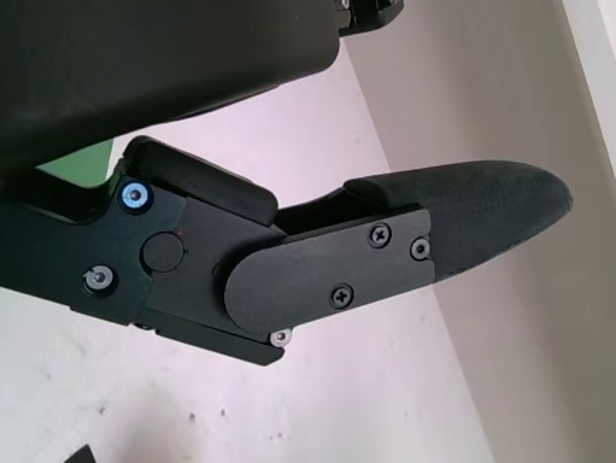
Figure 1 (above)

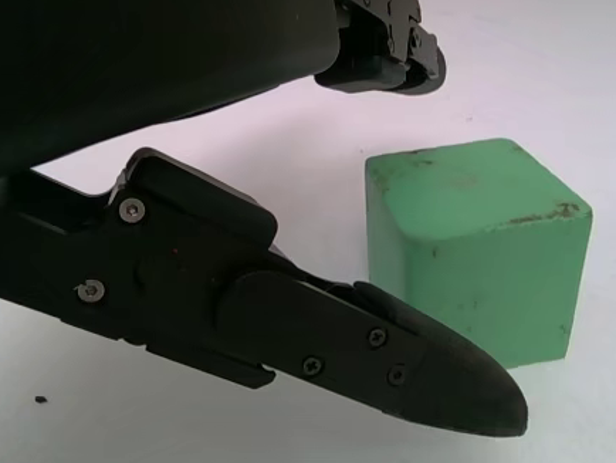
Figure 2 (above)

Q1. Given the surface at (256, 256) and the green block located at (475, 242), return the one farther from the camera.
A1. The green block located at (475, 242) is more distant.

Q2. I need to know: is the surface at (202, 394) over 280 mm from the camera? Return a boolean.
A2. false

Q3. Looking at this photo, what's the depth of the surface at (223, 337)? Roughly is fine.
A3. Looks like 88 mm.

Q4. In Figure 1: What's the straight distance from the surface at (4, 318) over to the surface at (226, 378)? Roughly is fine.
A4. Roughly 127 mm in a straight line.

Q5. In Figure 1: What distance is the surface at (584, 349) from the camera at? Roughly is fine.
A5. It's 596 mm away.

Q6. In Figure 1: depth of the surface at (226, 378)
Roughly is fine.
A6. 292 mm, roughly.

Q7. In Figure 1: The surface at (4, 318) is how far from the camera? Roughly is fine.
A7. Looks like 191 mm.

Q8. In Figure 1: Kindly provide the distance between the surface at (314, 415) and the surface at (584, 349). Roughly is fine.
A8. Around 371 mm, point to point.

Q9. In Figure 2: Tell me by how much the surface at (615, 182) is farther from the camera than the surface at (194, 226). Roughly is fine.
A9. The surface at (615, 182) sits 153 mm further back.

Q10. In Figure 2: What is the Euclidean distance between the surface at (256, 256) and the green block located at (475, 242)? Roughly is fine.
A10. Around 68 mm.

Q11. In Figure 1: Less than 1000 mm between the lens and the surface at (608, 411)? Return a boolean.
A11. true

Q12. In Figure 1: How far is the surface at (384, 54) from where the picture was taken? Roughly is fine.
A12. Approximately 543 mm.

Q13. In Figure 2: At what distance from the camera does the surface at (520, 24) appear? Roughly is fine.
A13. The depth is 398 mm.

